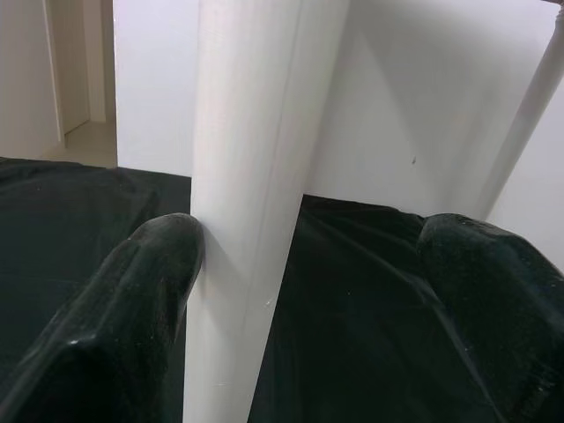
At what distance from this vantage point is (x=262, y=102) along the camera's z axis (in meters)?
0.081

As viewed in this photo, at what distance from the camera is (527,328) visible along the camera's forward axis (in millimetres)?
61

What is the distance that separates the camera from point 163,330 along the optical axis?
6.8 cm

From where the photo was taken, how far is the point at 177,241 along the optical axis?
0.271 feet

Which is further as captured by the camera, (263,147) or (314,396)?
(314,396)

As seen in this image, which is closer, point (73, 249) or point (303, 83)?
point (303, 83)

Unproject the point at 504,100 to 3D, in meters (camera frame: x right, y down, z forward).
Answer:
(0.393, -0.198, 0.637)

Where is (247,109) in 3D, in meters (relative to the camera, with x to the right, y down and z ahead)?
(-0.008, -0.023, 0.082)

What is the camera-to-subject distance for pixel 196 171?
9.7 centimetres

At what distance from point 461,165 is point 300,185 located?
0.678 metres

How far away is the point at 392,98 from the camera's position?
1.968 feet

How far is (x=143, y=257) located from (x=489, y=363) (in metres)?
0.070

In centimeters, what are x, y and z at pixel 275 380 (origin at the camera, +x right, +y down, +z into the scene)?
(-0.8, 15.0, 32.0)

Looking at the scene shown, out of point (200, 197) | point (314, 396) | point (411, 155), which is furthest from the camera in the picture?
point (411, 155)

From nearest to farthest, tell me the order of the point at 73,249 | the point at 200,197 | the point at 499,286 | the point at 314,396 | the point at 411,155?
the point at 499,286
the point at 200,197
the point at 314,396
the point at 73,249
the point at 411,155

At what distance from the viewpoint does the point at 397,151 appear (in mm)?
647

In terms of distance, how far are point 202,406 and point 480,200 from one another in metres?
0.736

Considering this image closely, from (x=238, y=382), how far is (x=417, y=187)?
63.1 centimetres

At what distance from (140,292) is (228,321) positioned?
5.2 cm

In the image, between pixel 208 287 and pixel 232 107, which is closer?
pixel 232 107

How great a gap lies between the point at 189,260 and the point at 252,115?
38 millimetres

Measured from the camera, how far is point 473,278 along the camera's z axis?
0.075 metres

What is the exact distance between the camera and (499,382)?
6.7 centimetres
